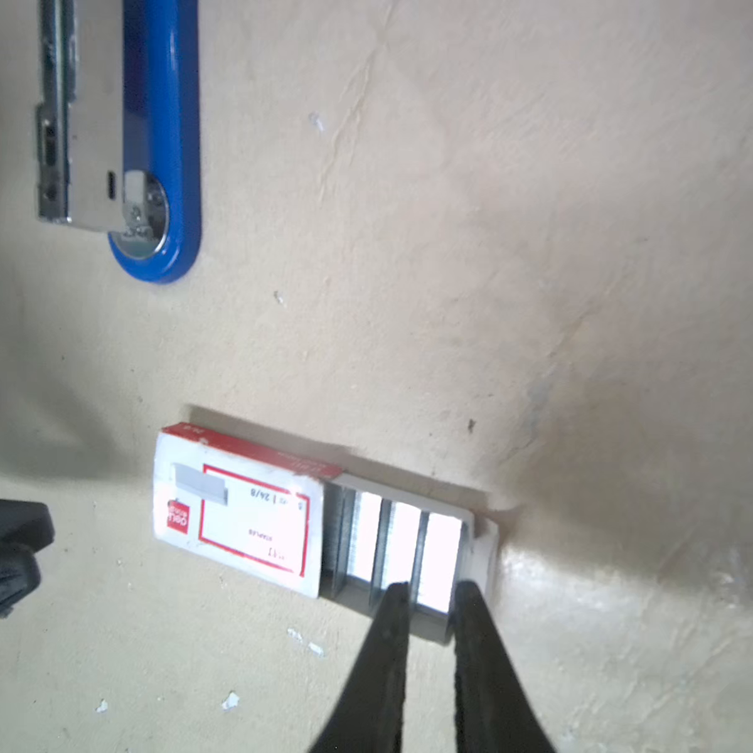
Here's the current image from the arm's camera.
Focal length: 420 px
If a person has spotted the red label near (240, 515), is looking rightward in the picture the right advice for finding the staples near (390, 541)?
Yes.
Which side of the photo is the chrome magazine near (94, 126) on, left or right?
Left.
Name the side of the red label near (240, 515) where the staples near (390, 541) is, left or right.
Right.
Pushing it away from the image centre, which direction does the chrome magazine near (94, 126) go: left or right?
Left.
In pixel coordinates where y counts downward from the top row, which of the chrome magazine near (94, 126) or the staples near (390, 541) has the larger y value?
The staples.
If y coordinates were measured upward from the bottom edge of the photo, which of the red label near (240, 515) or the chrome magazine near (94, 126) would have the larger y?
The chrome magazine.
